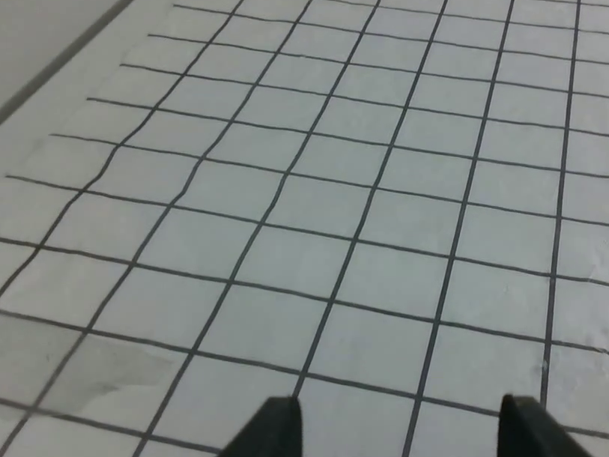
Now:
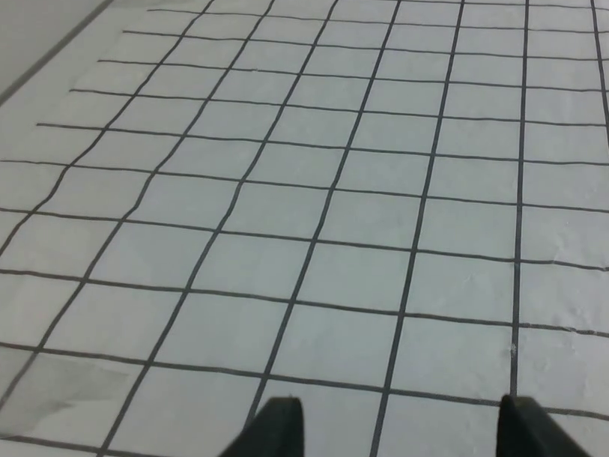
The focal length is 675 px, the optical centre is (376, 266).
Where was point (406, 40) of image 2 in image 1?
[454, 34]
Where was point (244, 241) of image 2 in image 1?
[287, 236]
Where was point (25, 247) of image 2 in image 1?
[76, 226]
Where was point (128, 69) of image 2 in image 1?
[178, 46]
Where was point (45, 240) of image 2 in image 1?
[95, 221]
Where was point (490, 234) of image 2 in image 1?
[527, 246]
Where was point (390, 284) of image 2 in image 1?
[427, 290]
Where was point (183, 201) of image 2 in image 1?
[228, 190]
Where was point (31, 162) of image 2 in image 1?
[81, 138]
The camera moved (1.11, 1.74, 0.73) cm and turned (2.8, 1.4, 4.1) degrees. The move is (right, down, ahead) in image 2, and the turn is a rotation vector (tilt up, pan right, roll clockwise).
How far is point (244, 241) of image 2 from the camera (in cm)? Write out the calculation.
Match in image 1: (287, 236)
Lens distortion: small
With the camera's turn undone = (287, 236) rotated by (-2.8, -1.4, -4.1) degrees = (270, 276)
Parallax in y = 276 - 241 = 35 px
Pixels from centre = 276 - 266 = 10 px
Depth = (focal length * move down - pixels from centre * move ahead) / parallax = (675 * 1.74 - 10 * 0.73) / 35 = (1174.5 - 7.3) / 35 = 1167.2 / 35 = 33.3 cm
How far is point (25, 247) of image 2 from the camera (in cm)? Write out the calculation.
Match in image 1: (76, 226)
Lens distortion: small
With the camera's turn undone = (76, 226) rotated by (-2.8, -1.4, -4.1) degrees = (55, 281)
Parallax in y = 281 - 247 = 34 px
Pixels from centre = 281 - 266 = 15 px
Depth = (focal length * move down - pixels from centre * move ahead) / parallax = (675 * 1.74 - 15 * 0.73) / 34 = (1174.5 - 10.95) / 34 = 1163.55 / 34 = 34.2 cm
